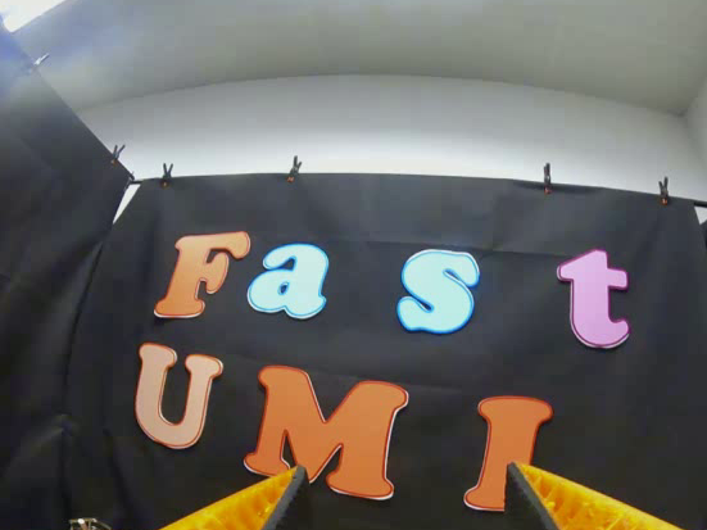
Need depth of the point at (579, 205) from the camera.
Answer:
85.9 centimeters
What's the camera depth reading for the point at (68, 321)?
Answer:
101.2 centimeters
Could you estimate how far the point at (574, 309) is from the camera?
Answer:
74.3 centimeters
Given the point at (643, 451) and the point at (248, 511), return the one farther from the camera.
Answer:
the point at (643, 451)
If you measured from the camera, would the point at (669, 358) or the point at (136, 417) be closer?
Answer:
the point at (669, 358)
